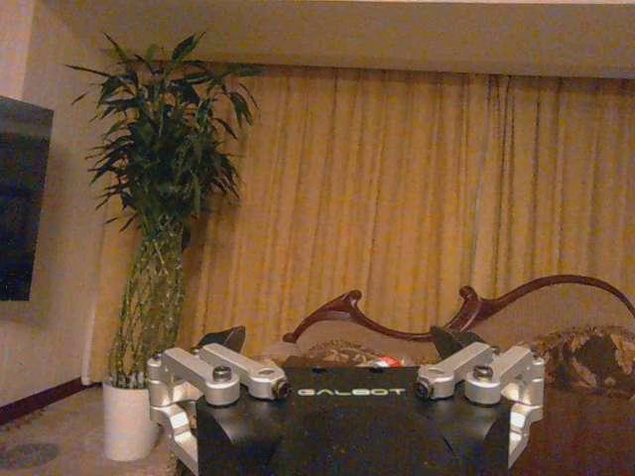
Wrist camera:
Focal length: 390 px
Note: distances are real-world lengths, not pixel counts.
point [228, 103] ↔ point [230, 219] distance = 2.6 ft.
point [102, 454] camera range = 6.1 ft.
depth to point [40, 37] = 6.8 ft.
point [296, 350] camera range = 6.2 ft.
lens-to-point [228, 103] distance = 8.7 ft.
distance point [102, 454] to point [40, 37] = 7.2 ft.
